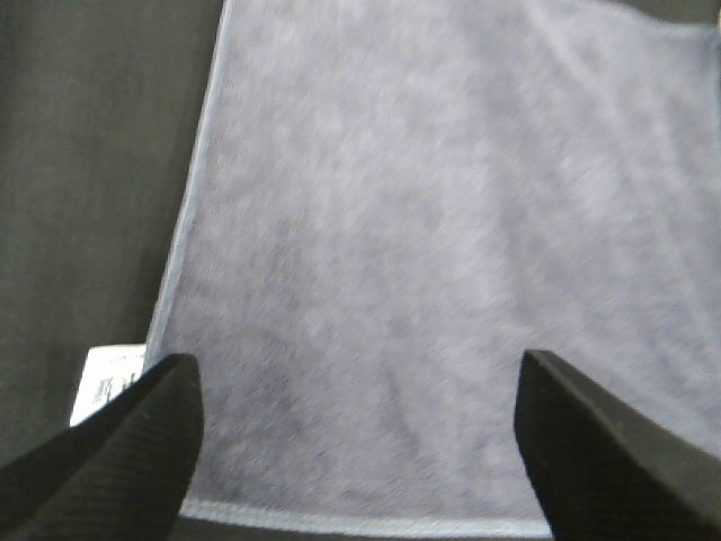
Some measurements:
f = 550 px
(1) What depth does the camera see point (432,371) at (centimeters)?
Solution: Estimated at 25.8 cm.
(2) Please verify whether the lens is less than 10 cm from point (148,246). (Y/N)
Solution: N
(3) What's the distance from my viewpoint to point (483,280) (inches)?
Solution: I'd estimate 11.2 in.
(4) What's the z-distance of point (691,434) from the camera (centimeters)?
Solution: About 29.6 cm.
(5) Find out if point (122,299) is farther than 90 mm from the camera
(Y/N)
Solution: Y
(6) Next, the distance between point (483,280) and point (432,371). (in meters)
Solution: It comes to 0.058 m.
